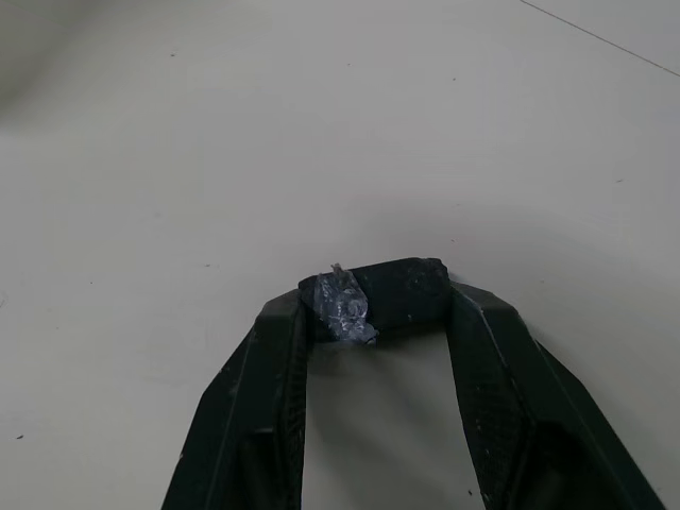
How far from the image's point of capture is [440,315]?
0.292ft

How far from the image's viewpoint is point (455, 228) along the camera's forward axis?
111mm

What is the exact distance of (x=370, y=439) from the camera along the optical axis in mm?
91

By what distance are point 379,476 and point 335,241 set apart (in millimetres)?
56

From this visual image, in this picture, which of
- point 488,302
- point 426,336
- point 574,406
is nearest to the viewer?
point 574,406

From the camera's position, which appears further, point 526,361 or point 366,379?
point 366,379

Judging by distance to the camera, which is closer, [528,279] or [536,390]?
[536,390]

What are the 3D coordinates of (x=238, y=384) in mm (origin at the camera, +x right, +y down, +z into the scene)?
(-15, 20, 66)

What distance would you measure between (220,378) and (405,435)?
0.150ft

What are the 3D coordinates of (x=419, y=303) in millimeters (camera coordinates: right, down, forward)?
(18, 10, 89)

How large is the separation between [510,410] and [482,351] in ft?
0.040

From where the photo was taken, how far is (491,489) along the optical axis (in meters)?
0.071

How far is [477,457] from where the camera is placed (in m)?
0.076

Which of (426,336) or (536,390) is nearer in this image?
(536,390)

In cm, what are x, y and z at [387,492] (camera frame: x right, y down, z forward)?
(1.1, 4.9, 8.6)

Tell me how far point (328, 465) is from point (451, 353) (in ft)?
0.117

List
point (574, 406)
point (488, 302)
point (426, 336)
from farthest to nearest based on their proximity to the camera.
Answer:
point (426, 336), point (488, 302), point (574, 406)

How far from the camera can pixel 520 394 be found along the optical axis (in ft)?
0.200

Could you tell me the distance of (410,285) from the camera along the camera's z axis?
9.0 cm

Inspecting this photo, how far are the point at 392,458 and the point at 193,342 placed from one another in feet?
0.175

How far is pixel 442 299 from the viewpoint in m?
0.089

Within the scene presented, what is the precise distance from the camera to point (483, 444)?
0.073 meters

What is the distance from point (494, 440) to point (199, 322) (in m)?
0.071
